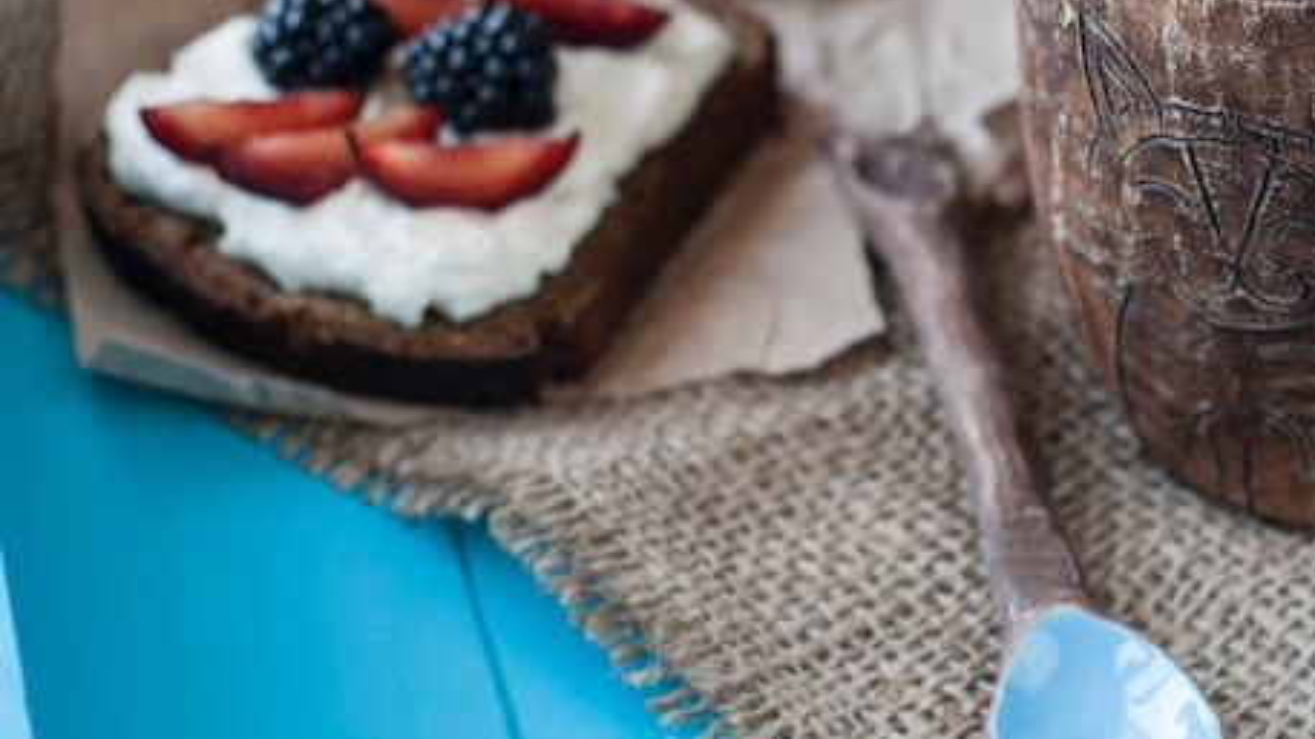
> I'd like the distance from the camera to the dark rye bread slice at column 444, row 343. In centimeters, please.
About 44.4 centimeters.
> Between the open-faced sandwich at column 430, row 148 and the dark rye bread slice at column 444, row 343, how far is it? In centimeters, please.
It comes to 2.8 centimeters.
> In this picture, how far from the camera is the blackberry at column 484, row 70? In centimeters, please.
45.1 centimeters.
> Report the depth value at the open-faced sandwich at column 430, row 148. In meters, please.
Its depth is about 0.449 meters.
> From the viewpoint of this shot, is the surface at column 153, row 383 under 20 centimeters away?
no
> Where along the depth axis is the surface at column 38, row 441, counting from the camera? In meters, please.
It's roughly 0.435 meters from the lens.
